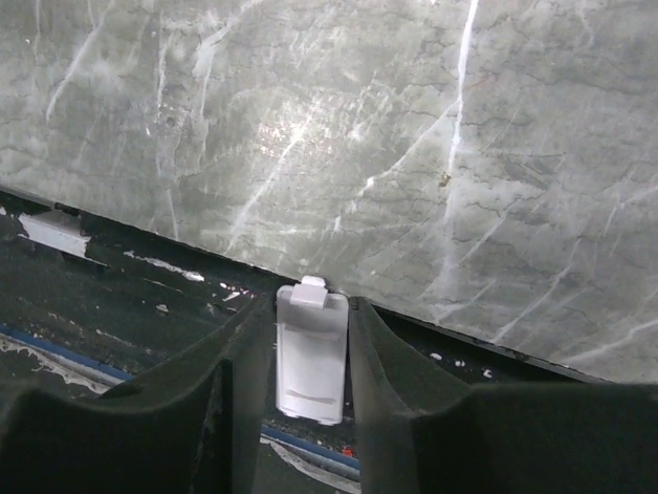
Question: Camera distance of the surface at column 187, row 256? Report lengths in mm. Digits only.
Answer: 158

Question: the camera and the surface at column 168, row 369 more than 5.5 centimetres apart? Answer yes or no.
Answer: yes

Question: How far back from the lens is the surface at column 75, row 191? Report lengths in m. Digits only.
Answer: 0.158

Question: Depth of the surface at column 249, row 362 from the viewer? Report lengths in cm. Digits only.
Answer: 10.2

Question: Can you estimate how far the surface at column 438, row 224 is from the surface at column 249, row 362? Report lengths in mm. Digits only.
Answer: 65

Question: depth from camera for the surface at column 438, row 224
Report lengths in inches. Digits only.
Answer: 5.1

